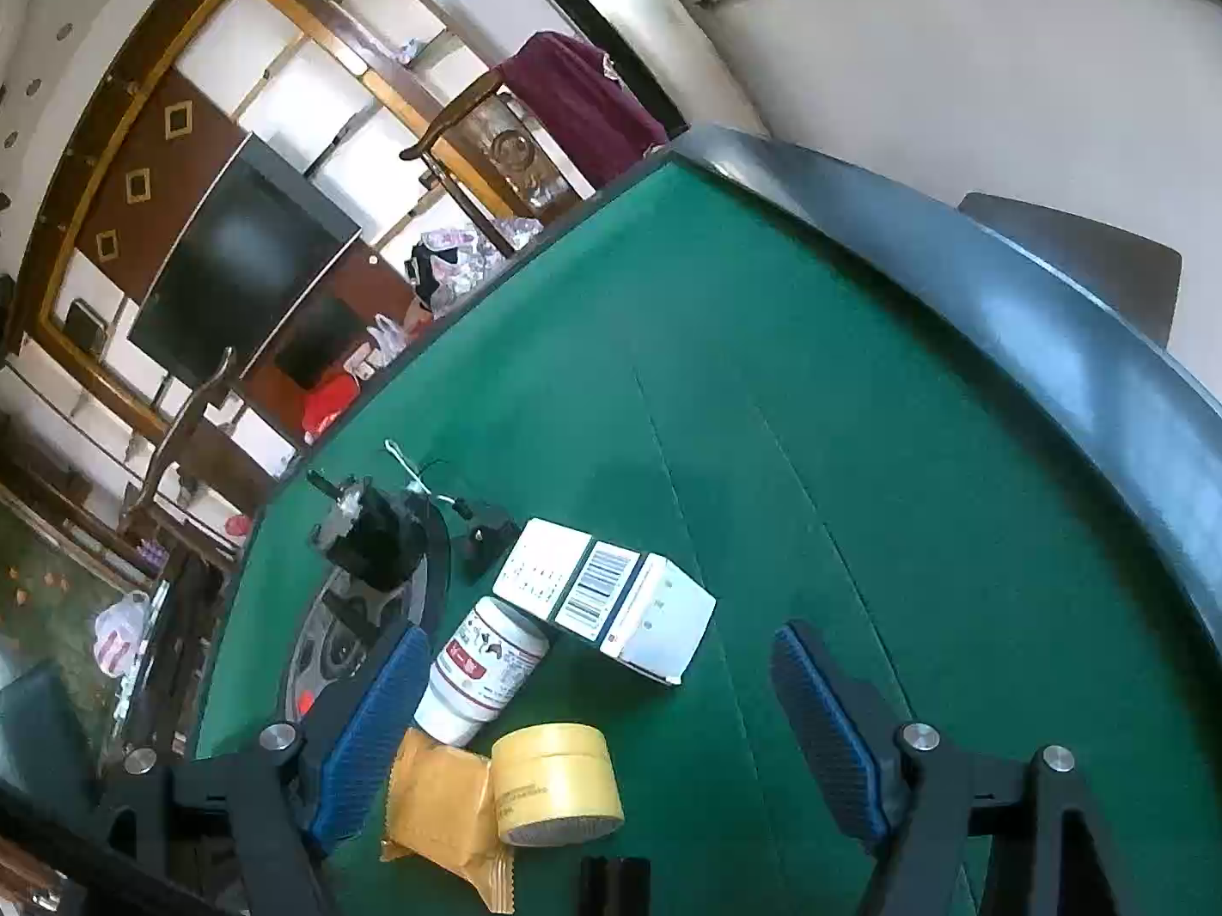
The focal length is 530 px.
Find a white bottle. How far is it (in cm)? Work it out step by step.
Location: (483, 671)
Edges: (441, 648), (510, 701)
Apparent size = √((510 - 441)² + (701 - 648)²) = 87 px
Real size ≈ 3.4 cm
Depth = focal length × real size / apparent size = 530 × 3.4 / 87 = 20.7 cm
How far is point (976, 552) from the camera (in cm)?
12.8
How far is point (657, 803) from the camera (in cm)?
14.8
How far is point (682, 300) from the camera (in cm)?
30.2
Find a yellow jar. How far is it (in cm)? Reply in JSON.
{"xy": [558, 783], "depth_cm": 13.7}
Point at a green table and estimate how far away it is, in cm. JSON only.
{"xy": [797, 407], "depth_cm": 20.4}
